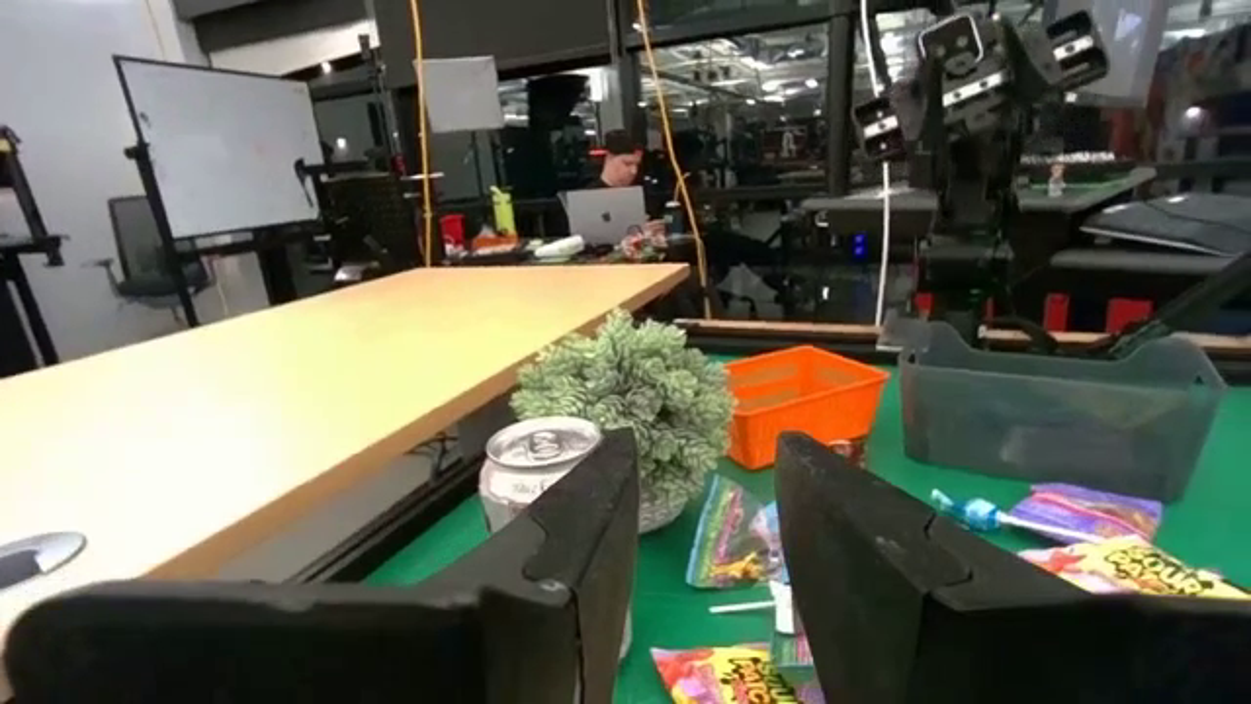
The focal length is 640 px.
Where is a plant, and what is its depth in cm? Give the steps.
Location: (622, 378)
Opposite edges: (557, 343), (719, 456)
Size in the image = √((719 − 557)² + (456 − 343)²) = 198 px
Physical size ≈ 13.3 cm
Distance from the camera = focal length × physical size / size in the image = 640 × 13.3 / 198 = 43.0 cm
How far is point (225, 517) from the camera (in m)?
0.471
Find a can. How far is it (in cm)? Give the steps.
Location: (540, 446)
Opposite edges: (480, 496), (571, 419)
Size in the image = √((571 − 480)² + (496 − 419)²) = 119 px
Physical size ≈ 5.9 cm
Distance from the camera = focal length × physical size / size in the image = 640 × 5.9 / 119 = 31.7 cm
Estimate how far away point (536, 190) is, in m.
3.388
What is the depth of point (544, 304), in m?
1.058
